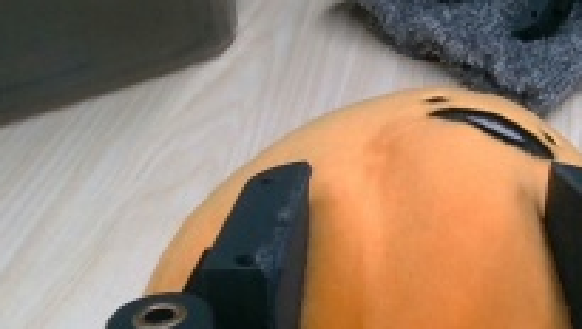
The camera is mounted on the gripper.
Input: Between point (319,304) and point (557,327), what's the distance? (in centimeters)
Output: 3.6 centimeters
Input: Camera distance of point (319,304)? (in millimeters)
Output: 94 millimeters
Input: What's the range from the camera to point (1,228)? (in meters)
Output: 0.261 meters
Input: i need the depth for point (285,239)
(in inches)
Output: 3.2 inches
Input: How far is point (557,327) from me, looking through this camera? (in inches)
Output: 3.4 inches
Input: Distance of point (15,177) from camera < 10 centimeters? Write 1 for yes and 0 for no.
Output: 0
